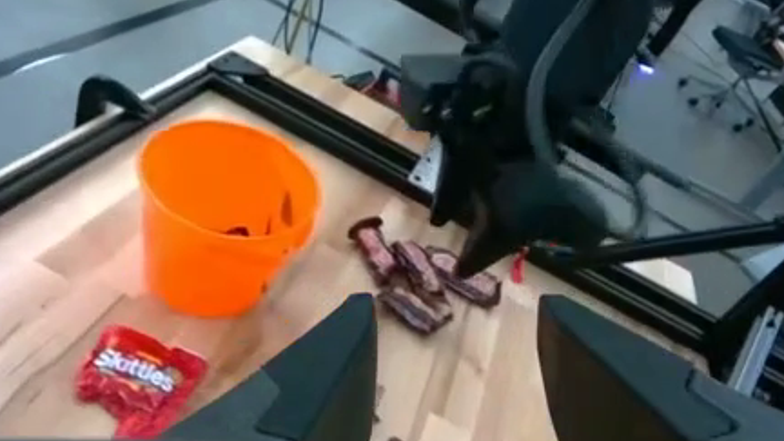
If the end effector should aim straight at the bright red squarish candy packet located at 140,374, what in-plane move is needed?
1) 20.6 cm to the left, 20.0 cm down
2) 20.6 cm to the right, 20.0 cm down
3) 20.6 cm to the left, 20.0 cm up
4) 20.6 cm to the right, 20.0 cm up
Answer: 1
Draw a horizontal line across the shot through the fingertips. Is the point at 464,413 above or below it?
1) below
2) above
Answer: 1
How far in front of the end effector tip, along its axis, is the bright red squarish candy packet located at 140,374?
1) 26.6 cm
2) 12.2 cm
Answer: 1
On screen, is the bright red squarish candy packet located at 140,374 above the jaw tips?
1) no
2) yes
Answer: 1
